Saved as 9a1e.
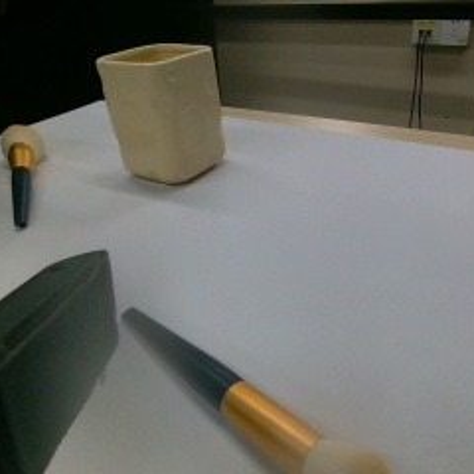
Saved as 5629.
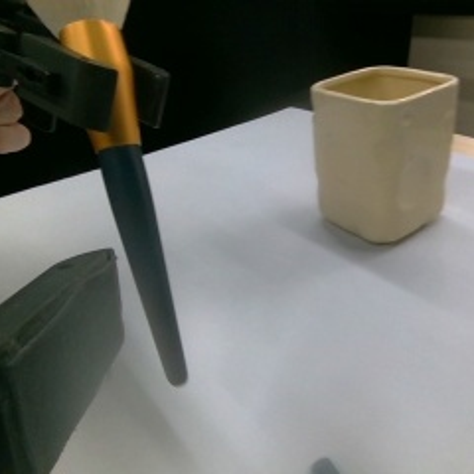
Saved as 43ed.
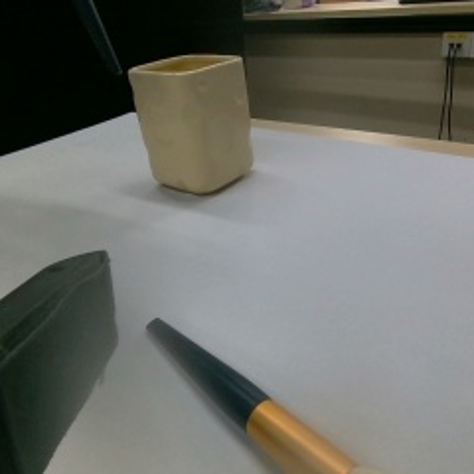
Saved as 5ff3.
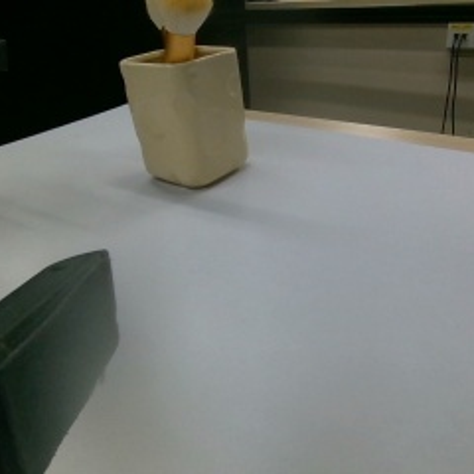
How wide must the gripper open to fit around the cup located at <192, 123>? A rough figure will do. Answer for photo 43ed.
It's about 10 cm across.
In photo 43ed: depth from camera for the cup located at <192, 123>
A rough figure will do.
Looks like 35 cm.
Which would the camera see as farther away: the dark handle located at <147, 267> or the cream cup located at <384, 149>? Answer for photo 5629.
the cream cup
